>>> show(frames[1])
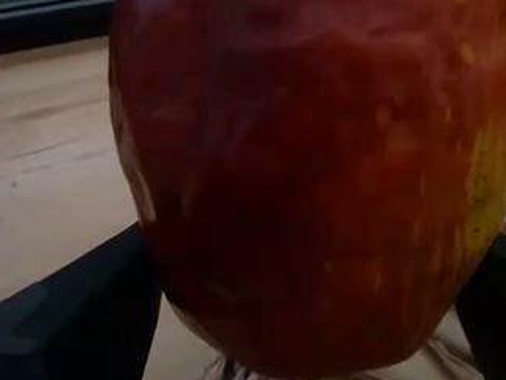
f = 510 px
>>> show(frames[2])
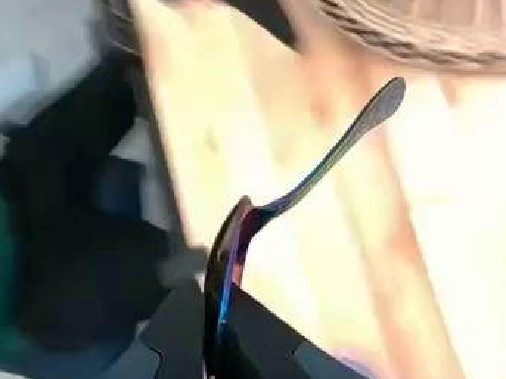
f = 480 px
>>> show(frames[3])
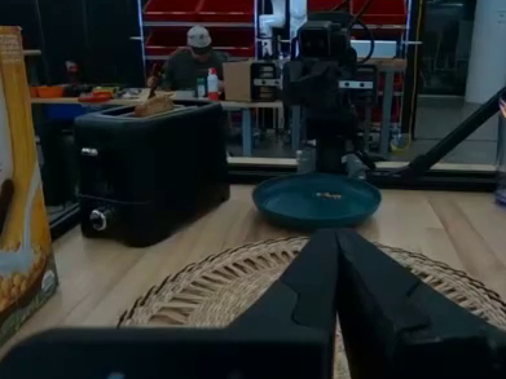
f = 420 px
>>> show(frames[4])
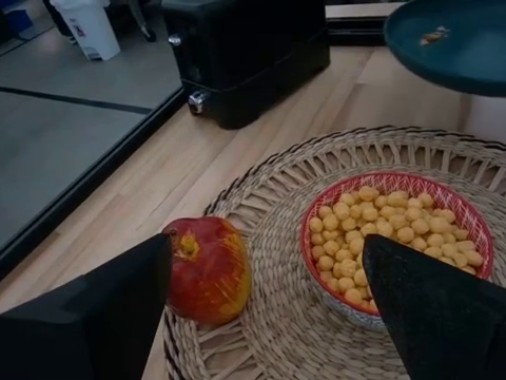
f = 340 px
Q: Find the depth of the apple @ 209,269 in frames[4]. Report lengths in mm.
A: ~220 mm
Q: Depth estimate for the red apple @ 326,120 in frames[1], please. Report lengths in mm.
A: ~61 mm
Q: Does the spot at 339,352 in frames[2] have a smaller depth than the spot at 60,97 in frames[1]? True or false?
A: False
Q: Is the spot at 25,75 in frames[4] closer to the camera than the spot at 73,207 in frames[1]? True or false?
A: False
